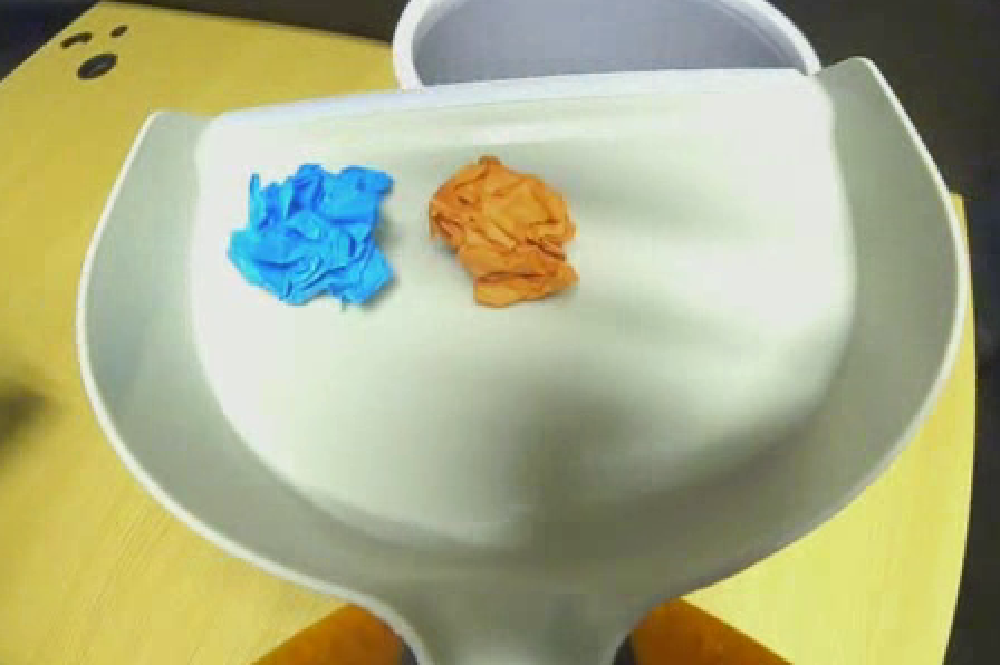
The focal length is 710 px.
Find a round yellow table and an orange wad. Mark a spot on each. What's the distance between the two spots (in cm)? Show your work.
Round yellow table: pixel (18, 500), depth: about 29.1 cm
Orange wad: pixel (505, 228), depth: about 16.0 cm
Offset in the image plane: about 29.7 cm
Depth offset = 29.1 - 16.0 = 13.1 cm
Straight-line distance = sqrt(offset in the image plane^2 + depth offset^2) = sqrt(29.7^2 + 13.1^2) = 32.5 cm
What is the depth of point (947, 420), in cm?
32.3
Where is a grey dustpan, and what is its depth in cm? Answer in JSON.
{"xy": [621, 344], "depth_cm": 15.4}
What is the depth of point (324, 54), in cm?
49.8
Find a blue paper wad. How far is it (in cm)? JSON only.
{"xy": [311, 233], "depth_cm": 16.4}
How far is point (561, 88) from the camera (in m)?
0.172
